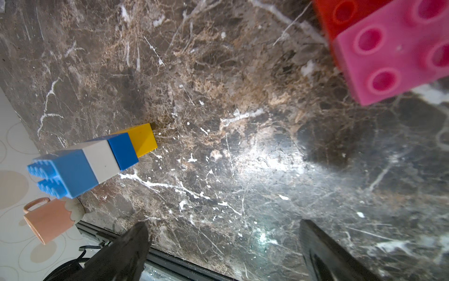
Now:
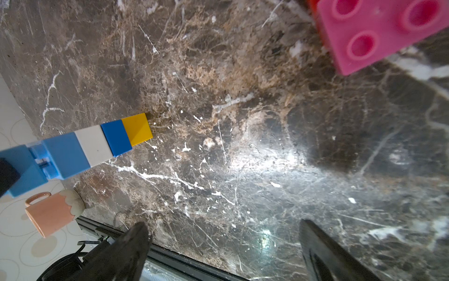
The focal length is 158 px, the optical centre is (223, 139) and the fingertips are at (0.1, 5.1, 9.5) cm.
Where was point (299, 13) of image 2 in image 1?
[311, 33]
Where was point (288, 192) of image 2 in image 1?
[297, 204]
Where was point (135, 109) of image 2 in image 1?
[139, 119]
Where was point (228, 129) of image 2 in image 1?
[236, 142]
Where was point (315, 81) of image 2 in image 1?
[327, 100]
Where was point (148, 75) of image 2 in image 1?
[153, 86]
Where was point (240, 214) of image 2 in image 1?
[247, 224]
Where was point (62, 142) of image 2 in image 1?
[70, 161]
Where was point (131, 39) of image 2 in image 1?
[136, 50]
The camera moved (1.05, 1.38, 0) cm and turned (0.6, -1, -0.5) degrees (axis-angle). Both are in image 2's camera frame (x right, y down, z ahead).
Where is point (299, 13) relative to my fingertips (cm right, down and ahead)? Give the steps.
In image 1: (311, 33)
Lens distortion: small
With the camera's turn undone = (311, 33) rotated by (-0.6, 1, 0.5) degrees = (315, 35)
Parallax in y = 35 − 13 = 22 px
Pixels from centre = 35 − 139 = -104 px
Depth = (focal length × move down − pixels from centre × move ahead) ÷ parallax = (158 × 1.38 − (-104) × 0) ÷ 22 = (218.04 − 0) ÷ 22 = 218.04 ÷ 22 = 9.9 cm
Right of the camera ≈ 4.8 cm
Down from the camera ≈ -7.4 cm
From the fingertips = (right, down, depth) − fingertips = (4.8, -7.4, 9.9) − (0.1, 5.1, 9.5) = (4.7, -12.5, 0.4) cm
Between the fingers? no
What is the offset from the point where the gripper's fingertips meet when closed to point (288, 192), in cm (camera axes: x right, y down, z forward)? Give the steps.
In image 1: (297, 204)
Lens distortion: small
With the camera's turn undone = (297, 204) rotated by (-0.6, 1, 0.5) degrees = (300, 207)
Parallax in y = 207 − 192 = 15 px
Pixels from centre = 207 − 139 = 68 px
Depth = (focal length × move down − pixels from centre × move ahead) ÷ parallax = (158 × 1.38 − 68 × 0) ÷ 15 = (218.04 − 0) ÷ 15 = 218.04 ÷ 15 = 14.5 cm
Right of the camera ≈ 6.0 cm
Down from the camera ≈ 4.5 cm
From the fingertips = (right, down, depth) − fingertips = (6.0, 4.5, 14.5) − (0.1, 5.1, 9.5) = (5.9, -0.6, 5.0) cm
Between the fingers? no
